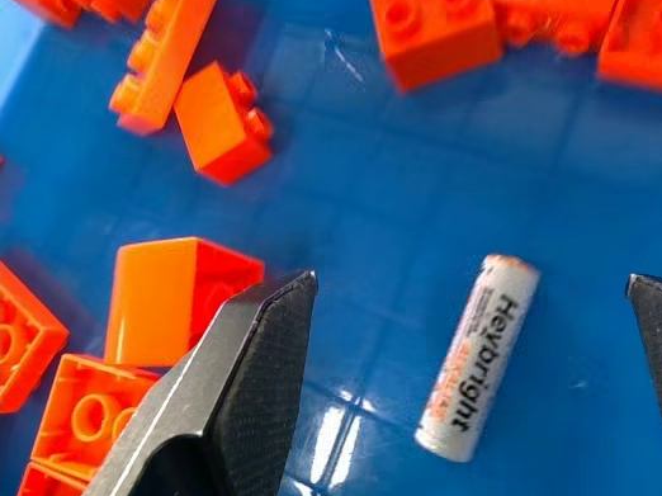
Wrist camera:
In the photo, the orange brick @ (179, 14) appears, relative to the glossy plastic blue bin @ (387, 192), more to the left.
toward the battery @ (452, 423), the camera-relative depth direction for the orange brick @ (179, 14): closer
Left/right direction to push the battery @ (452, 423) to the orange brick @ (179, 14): left.
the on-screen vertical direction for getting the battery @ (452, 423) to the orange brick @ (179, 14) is up
